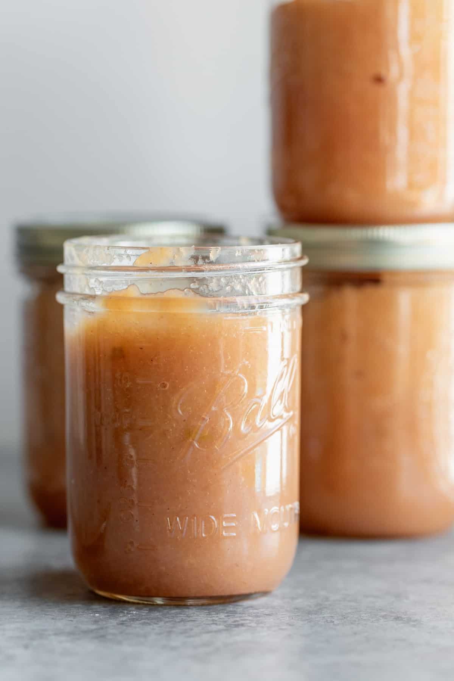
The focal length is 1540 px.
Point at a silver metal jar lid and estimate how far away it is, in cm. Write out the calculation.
Position in the image: (78, 224)
Edges: (17, 241), (221, 224)
Span in the image = √((221 − 17)² + (241 − 224)²) = 205 px
True span ≈ 8.5 cm
Depth = focal length × true span / span in the image = 1540 × 8.5 / 205 = 63.9 cm
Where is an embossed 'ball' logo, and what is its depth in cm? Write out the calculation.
Position in the image: (237, 412)
Edges: (182, 451), (294, 383)
Span in the image = √((294 − 182)² + (451 − 383)²) = 131 px
True span ≈ 4.5 cm
Depth = focal length × true span / span in the image = 1540 × 4.5 / 131 = 52.9 cm
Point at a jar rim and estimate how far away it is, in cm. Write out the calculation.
Position in the image: (178, 254)
Edges: (64, 254), (301, 254)
Span in the image = 301 − 64 = 237 px
True span ≈ 8.1 cm
Depth = focal length × true span / span in the image = 1540 × 8.1 / 237 = 52.6 cm
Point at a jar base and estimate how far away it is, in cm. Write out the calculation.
Position in the image: (179, 600)
Edges: (92, 590), (265, 594)
Span in the image = √((265 − 92)² + (594 − 590)²) = 173 px
True span ≈ 6.0 cm
Depth = focal length × true span / span in the image = 1540 × 6.0 / 173 = 53.4 cm
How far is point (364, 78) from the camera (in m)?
0.60
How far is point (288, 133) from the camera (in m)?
0.63
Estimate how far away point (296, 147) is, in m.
0.62
